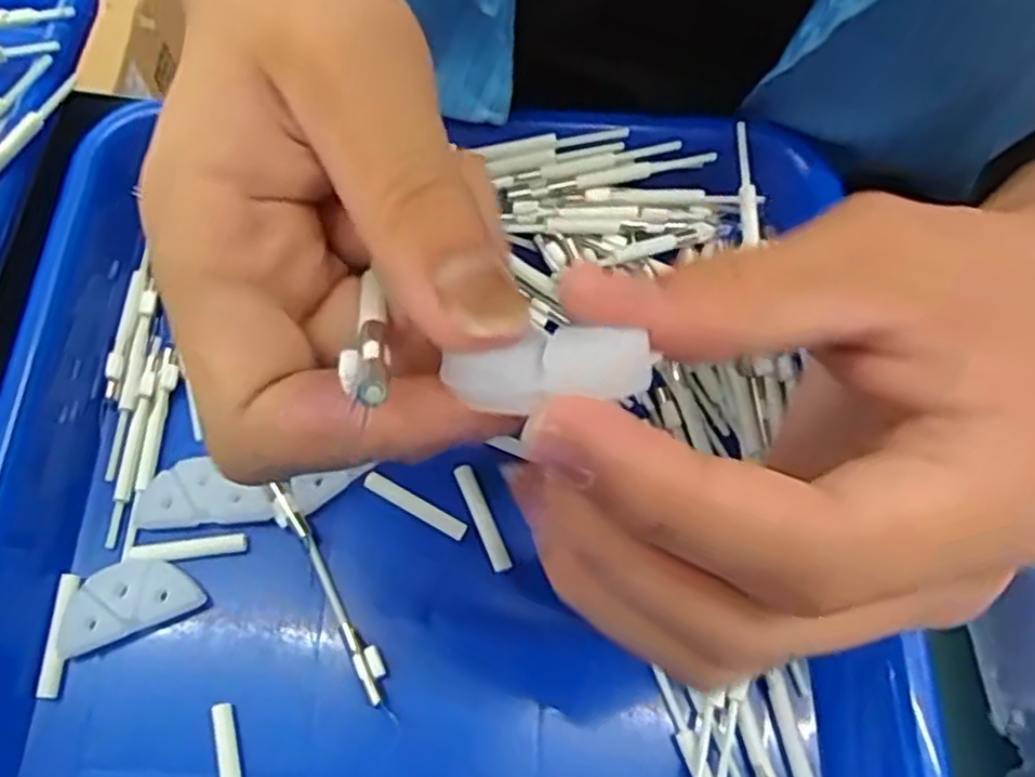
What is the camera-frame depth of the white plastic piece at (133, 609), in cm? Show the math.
Edges: (57, 649), (205, 592)
Real span across the view ≈ 4.5 cm
Span in the image = √((205 - 57)² + (649 - 592)²) = 159 px
Focal length ≈ 760 px
Depth = focal length × real span / span in the image = 760 × 4.5 / 159 = 21.5 cm
